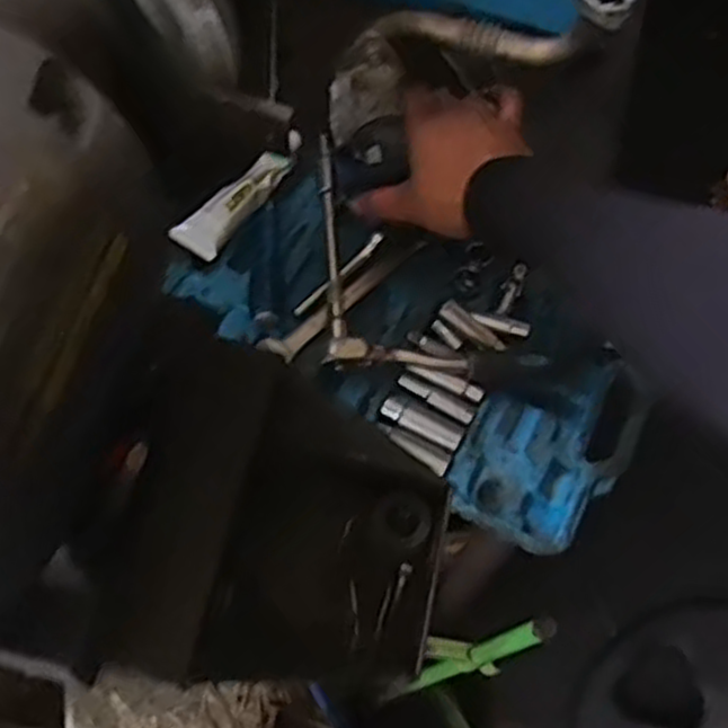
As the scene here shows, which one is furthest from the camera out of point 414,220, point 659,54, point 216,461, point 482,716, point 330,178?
point 659,54

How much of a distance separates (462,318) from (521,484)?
13.4 cm

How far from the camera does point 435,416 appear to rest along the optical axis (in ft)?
2.139

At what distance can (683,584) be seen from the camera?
50.63 inches

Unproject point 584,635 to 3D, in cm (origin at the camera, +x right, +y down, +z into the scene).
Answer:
(34.3, 42.1, 132.7)

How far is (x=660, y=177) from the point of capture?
191.9 cm

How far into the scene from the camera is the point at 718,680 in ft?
4.282

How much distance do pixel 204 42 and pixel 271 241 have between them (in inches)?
15.64

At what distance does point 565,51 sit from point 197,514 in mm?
575

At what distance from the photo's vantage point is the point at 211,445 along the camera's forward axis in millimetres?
378

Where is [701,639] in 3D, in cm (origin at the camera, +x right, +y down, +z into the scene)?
(51.9, 42.4, 131.3)

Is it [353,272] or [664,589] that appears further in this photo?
[664,589]

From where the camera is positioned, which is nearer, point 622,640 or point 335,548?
point 335,548

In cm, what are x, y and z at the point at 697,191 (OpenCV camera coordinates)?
(75.4, -39.2, 193.3)

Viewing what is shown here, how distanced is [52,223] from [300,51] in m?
0.637

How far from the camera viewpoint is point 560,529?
24.28 inches

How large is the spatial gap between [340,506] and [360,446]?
0.048 metres

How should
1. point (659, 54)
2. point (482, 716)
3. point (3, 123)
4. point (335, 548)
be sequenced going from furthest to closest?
point (659, 54) → point (482, 716) → point (335, 548) → point (3, 123)

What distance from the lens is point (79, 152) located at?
0.791 ft

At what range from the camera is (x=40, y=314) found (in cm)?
22.7

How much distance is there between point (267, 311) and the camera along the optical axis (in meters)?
0.650

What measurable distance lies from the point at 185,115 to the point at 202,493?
158 millimetres

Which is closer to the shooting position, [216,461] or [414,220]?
[216,461]
